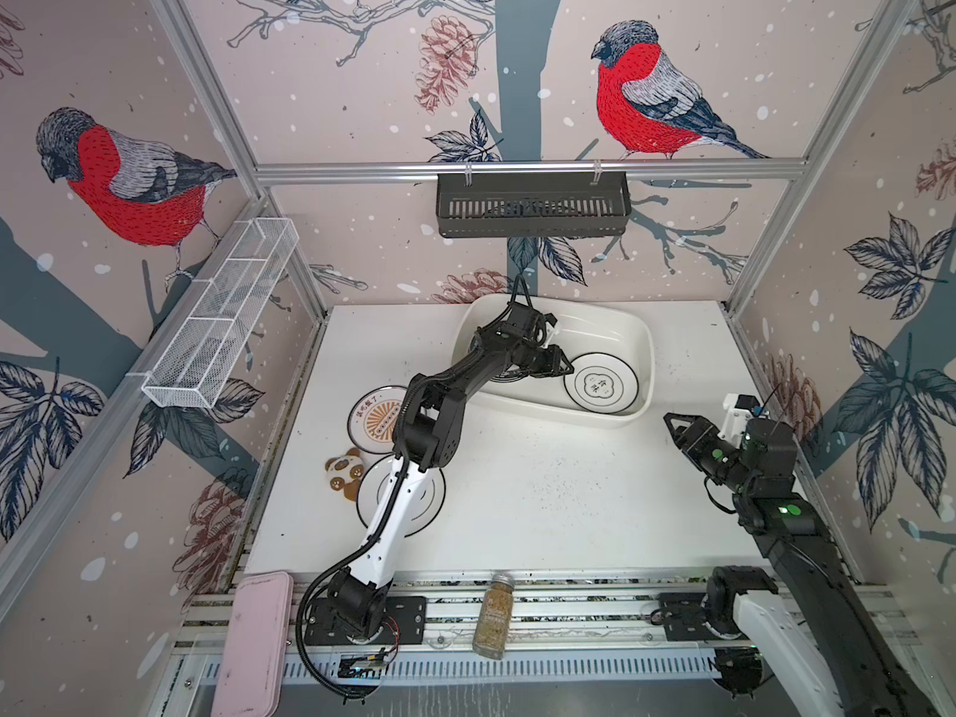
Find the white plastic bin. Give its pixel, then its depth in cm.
(580, 323), 114.8 cm
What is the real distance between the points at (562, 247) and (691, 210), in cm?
31.9
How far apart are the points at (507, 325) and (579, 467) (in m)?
0.34
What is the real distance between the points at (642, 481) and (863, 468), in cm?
40.0
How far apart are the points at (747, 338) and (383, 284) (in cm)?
103.2
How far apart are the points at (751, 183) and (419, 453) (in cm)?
93.6
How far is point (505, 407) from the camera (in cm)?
93.4
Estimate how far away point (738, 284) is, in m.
1.22
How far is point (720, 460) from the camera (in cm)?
67.5
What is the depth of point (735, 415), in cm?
72.6
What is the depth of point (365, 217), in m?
1.06
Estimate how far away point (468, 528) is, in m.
0.84
